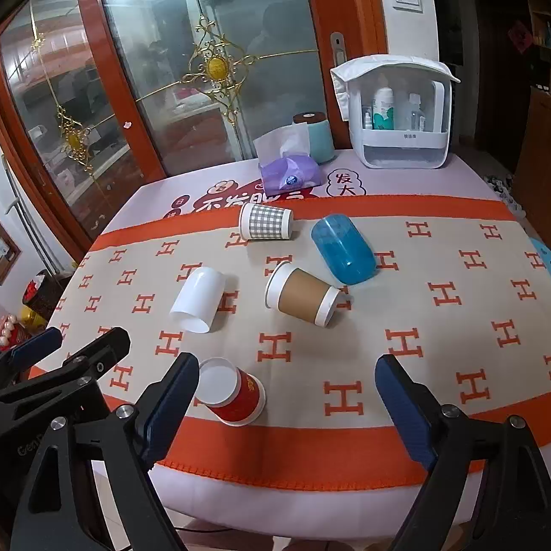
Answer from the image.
Reading the image from left to right, which do you come to first, the brown paper cup at (x=302, y=296) or the white cup at (x=196, y=304)?
the white cup
So that the arms' paths don't cross, which object should the right-hand arm in the image handle, the white cup at (x=196, y=304) or the brown paper cup at (x=302, y=296)?
the brown paper cup
If a strip of tape covers one side edge of the picture far enough to hide the red paper cup at (x=231, y=391) but not the blue plastic cup at (x=343, y=249), which edge is it on: right or left?
left
For which would a laser rangefinder at the camera measure a longer light flight time: the red paper cup at (x=231, y=391) or the blue plastic cup at (x=343, y=249)?
the blue plastic cup
